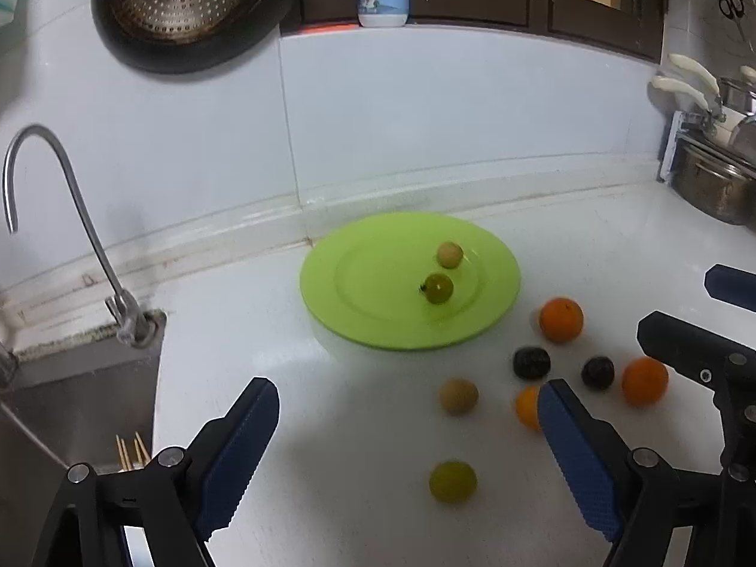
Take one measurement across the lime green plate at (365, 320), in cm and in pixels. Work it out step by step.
Real size ≈ 21.7 cm
Edges: (298, 281), (521, 281)
Apparent size = 521 - 298 = 223 px
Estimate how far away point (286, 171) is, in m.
0.394
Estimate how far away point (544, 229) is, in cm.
46.2
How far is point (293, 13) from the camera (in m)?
0.334
